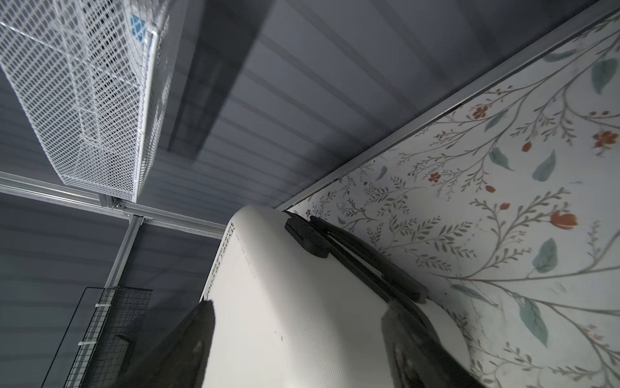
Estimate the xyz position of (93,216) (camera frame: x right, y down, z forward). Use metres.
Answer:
(-0.683, 0.085, 0.720)

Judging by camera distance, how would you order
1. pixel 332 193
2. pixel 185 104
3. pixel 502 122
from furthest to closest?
pixel 332 193 > pixel 185 104 > pixel 502 122

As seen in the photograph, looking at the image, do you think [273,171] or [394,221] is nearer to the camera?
[394,221]

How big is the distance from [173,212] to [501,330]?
3.031 ft

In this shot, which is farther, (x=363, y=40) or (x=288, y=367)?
(x=363, y=40)

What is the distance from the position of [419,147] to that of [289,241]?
250mm

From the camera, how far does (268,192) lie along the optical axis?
0.66m

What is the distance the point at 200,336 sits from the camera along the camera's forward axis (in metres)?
0.08

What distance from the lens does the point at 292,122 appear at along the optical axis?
40.9 centimetres

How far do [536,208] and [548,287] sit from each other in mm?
69

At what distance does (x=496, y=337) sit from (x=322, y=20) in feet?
1.22

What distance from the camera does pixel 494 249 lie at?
23.3 cm

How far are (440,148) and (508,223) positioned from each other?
123mm

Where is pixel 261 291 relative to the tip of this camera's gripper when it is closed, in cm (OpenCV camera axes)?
(-3.2, 3.4, 9.6)

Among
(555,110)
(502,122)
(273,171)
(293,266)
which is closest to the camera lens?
(293,266)

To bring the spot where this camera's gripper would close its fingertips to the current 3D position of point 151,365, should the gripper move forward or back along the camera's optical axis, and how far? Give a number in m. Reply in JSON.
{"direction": "back", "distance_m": 0.033}

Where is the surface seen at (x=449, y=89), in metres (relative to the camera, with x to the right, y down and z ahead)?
(0.234, -0.144, 0.335)

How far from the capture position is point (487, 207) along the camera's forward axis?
24.9 cm

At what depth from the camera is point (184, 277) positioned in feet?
2.67

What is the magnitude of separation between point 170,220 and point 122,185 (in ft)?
1.69

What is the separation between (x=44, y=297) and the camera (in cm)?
60.2

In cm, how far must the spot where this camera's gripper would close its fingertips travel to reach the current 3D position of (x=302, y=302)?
7.9

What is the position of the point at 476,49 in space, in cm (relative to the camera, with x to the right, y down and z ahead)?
(23.4, -17.1, 28.5)

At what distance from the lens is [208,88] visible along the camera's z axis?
0.35 m

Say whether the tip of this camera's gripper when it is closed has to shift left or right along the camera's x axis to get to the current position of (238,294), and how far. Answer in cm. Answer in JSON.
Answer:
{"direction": "left", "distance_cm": 6.5}

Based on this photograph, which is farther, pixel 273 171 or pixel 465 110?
pixel 273 171

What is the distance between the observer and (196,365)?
8.0cm
